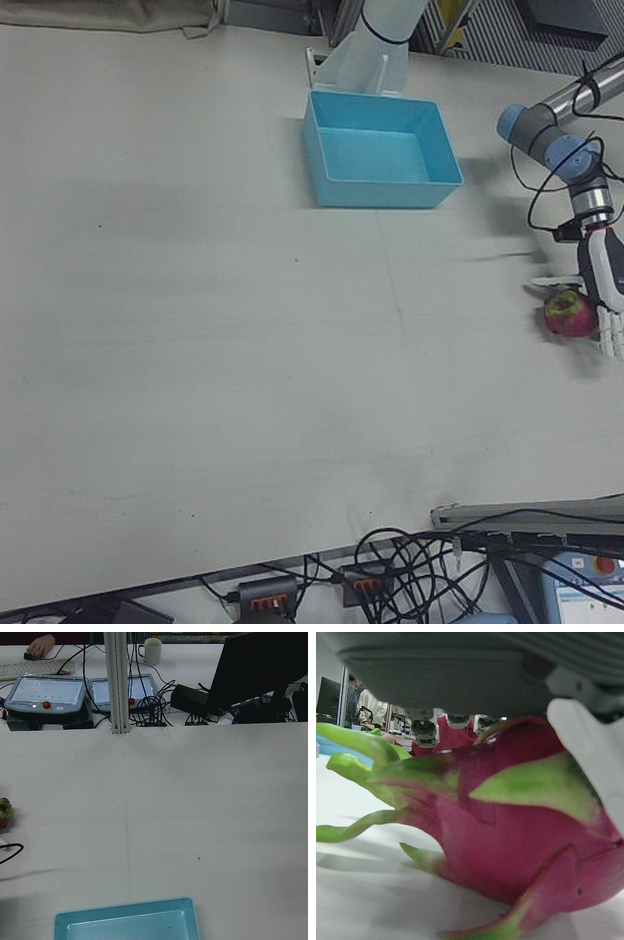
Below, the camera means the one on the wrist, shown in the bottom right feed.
Operator: Estimate the camera's range to the fruit near (523, 831).
Robot: 12.1 centimeters
Operator: Estimate the camera's range to the palm near (446, 665).
Robot: 8.0 centimeters
Operator: Estimate the camera's range to the spot at pixel (363, 821).
Robot: 17.2 centimeters
Operator: Estimate the camera's range to the spot at pixel (544, 741).
Robot: 12.3 centimeters
Operator: Estimate the camera's range to the spot at pixel (603, 841).
Robot: 11.7 centimeters
Operator: Estimate the camera's range to the spot at pixel (388, 904).
Robot: 14.9 centimeters
